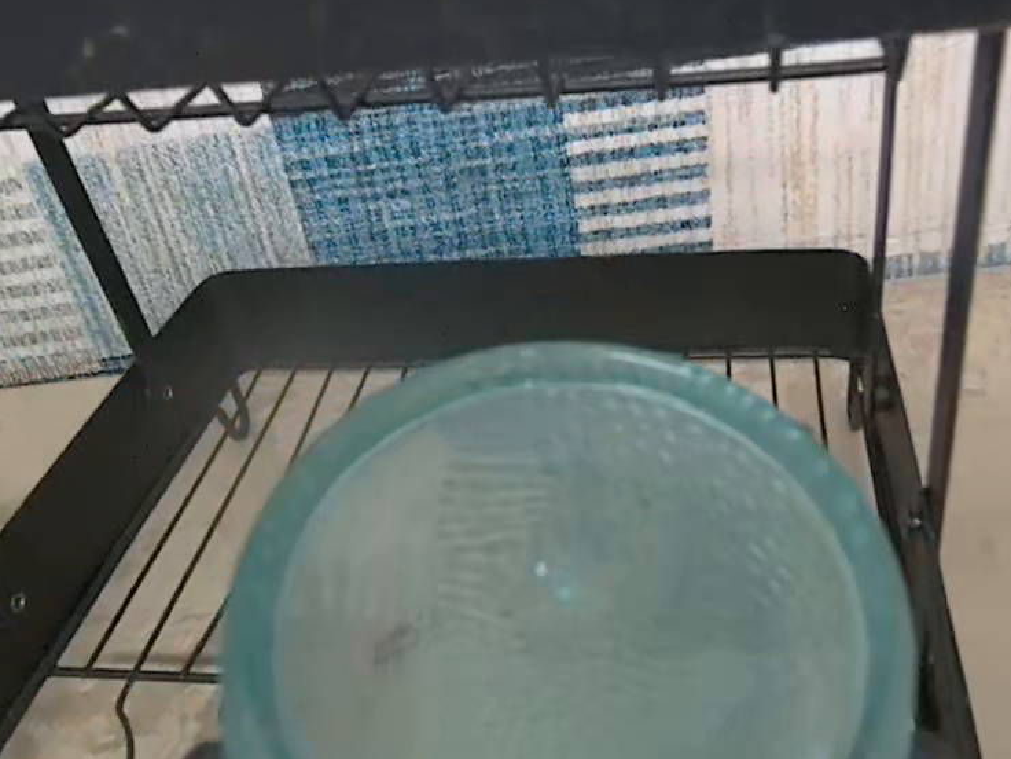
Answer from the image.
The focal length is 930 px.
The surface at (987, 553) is 0.0 cm above the countertop.
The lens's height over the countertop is 27.4 cm.
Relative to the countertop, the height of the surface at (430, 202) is 5.2 cm.
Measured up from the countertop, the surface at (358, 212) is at 5.1 cm.
